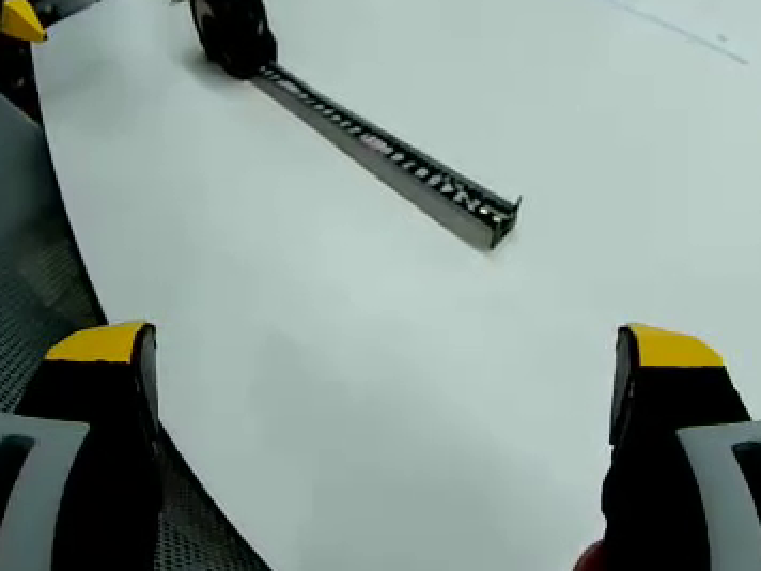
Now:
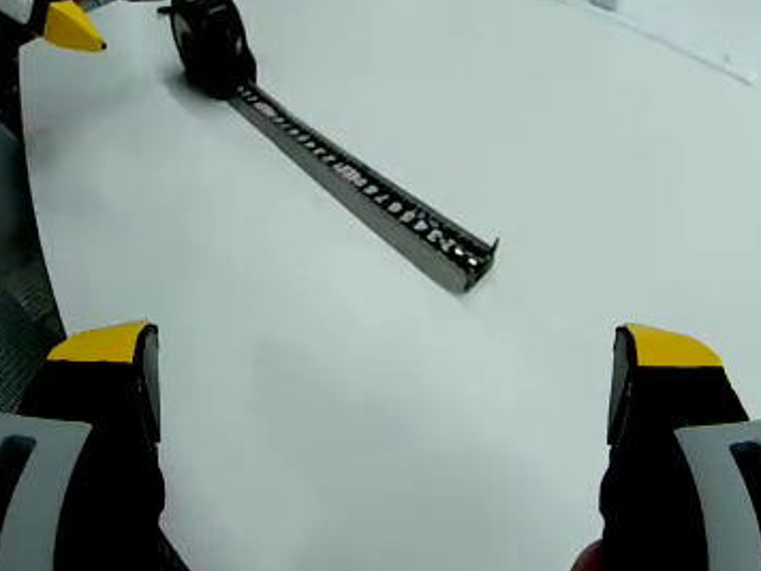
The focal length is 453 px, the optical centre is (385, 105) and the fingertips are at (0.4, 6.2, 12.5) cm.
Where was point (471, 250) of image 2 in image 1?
[496, 209]
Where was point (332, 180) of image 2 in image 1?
[359, 150]
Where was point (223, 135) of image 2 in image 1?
[247, 112]
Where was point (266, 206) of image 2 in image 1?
[295, 176]
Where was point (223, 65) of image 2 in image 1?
[245, 46]
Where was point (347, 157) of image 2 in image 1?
[372, 128]
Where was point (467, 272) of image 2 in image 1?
[493, 229]
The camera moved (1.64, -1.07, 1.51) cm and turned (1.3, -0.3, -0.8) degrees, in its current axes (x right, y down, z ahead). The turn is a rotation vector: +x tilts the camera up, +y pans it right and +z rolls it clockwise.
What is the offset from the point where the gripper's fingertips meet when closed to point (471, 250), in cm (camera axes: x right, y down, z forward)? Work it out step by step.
Match in image 1: (496, 209)
Lens distortion: too large to triangulate
Estimated depth ≈ 21.8 cm
Right of the camera ≈ 4.3 cm
Down from the camera ≈ 7.3 cm
Offset = (right, down, depth) - fingertips = (4.3, 7.3, 21.8) - (0.4, 6.2, 12.5) = (3.9, 1.1, 9.3) cm
Between the fingers? no
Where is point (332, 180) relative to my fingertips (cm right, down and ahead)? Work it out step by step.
Match in image 1: (359, 150)
Lens distortion: small
Without the rotation = (359, 150) rotated by (-1.3, 0.3, 0.8) degrees = (361, 160)
Parallax in x = 361 - 332 = 29 px
Pixels from centre = 361 - 385 = -24 px
Depth = (focal length × move right - pixels from centre × move ahead) / parallax = (453 × 1.64 - (-24) × 1.51) / 29 = (742.92 - (-36.24)) / 29 = 779.16 / 29 = 26.9 cm
Right of the camera = (x - centre x) × depth / focal length = (332 - 385) × 26.9 / 453 = -3.1 cm
Down from the camera = (y - centre y) × depth / focal length = (180 - 105) × 26.9 / 453 = 4.5 cm
Offset = (right, down, depth) - fingertips = (-3.1, 4.5, 26.9) - (0.4, 6.2, 12.5) = (-3.5, -1.7, 14.4) cm
Between the fingers? no
